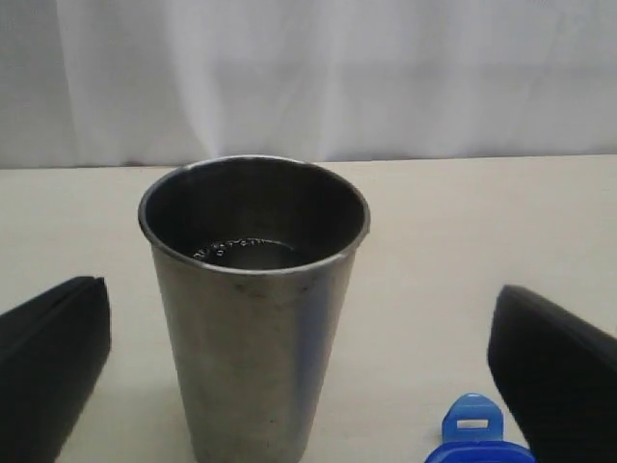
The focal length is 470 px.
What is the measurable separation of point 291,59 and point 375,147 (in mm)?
148

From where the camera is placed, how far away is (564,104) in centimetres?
58.9

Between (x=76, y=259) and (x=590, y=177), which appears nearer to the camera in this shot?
(x=76, y=259)

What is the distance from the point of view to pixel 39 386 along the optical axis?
2.97 inches

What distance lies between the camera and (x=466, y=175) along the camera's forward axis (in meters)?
0.535

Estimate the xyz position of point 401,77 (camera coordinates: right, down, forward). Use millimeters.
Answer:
(105, -146, 526)

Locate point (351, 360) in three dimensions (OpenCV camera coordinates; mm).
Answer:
(28, 93, 296)

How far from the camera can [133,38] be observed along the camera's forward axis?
445 mm

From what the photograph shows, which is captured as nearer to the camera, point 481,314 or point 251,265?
point 251,265

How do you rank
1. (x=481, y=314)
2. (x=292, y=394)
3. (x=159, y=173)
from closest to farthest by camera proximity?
1. (x=292, y=394)
2. (x=481, y=314)
3. (x=159, y=173)

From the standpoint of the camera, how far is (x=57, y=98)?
1.511ft

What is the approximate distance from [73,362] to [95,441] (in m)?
0.199

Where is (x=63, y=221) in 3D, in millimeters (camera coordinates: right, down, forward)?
(-210, 10, 414)

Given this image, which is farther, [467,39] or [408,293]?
[467,39]

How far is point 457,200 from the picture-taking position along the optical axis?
486 mm

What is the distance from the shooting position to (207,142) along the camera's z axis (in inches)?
20.25

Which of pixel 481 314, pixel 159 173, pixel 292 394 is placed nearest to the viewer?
pixel 292 394

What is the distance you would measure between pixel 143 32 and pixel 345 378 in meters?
0.356

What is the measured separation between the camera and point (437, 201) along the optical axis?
483 mm

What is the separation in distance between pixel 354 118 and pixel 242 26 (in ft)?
0.517

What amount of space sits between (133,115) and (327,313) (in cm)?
37.9

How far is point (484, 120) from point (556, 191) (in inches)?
4.84

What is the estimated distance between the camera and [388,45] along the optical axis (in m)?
0.505
